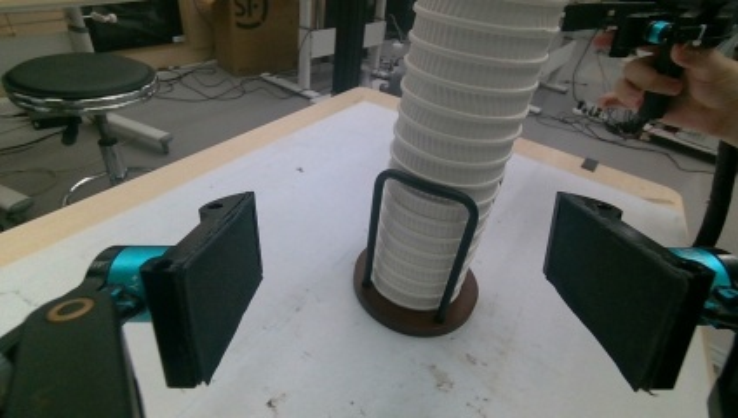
In this photo, of point (98, 326) and point (115, 260), the more distant one is point (115, 260).
From the viewpoint of this photo, point (267, 269) is 0.33 m away.
By my estimate, point (204, 119) is 1.92 m from the camera.
Between point (592, 114) and point (115, 260), the distance is 3.12 m.
The distance between the lens and point (40, 176) is 1.41 m.
From the lens, point (592, 114) is about 2.65 m away.
The range from the camera to point (303, 60) is 2.22 m.
